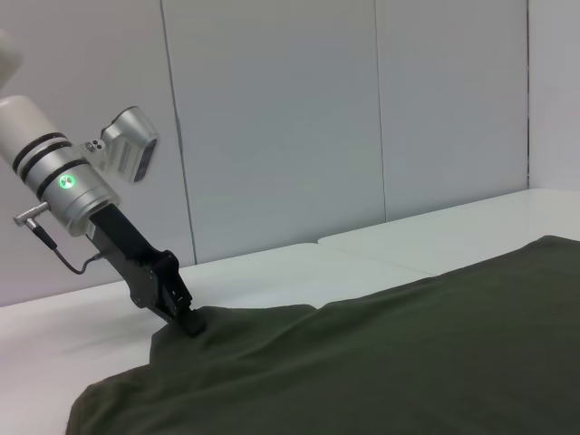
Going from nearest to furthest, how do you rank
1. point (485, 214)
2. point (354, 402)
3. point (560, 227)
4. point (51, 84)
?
point (354, 402)
point (51, 84)
point (560, 227)
point (485, 214)

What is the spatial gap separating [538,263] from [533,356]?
10.77 inches

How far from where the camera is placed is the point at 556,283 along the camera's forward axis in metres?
0.60

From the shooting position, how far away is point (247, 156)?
2.905 feet

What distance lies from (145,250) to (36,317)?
0.692ft

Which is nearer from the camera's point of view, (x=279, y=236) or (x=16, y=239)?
(x=16, y=239)

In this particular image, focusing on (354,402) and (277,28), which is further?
(277,28)

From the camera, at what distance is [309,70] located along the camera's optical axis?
923mm

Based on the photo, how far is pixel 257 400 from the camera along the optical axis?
0.41 metres

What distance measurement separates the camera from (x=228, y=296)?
2.233 ft

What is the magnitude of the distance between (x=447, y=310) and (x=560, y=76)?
76.1cm

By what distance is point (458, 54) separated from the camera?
42.37 inches

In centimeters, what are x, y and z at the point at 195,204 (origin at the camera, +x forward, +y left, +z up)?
(85.0, 15.4, 2.3)

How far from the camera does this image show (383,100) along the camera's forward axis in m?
1.01

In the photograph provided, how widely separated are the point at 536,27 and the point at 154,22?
2.554 ft

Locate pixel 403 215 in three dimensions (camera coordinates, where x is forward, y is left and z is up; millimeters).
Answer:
(1069, -212, 8)

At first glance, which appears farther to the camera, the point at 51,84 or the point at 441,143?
the point at 441,143

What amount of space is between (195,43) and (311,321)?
49.3 cm

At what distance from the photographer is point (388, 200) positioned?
1048 mm

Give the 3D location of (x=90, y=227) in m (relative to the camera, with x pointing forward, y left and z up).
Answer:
(0.555, 0.206, -0.008)

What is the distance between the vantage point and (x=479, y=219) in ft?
3.21

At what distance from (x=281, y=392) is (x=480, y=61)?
90.9 centimetres

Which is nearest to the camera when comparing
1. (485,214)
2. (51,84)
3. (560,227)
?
(51,84)
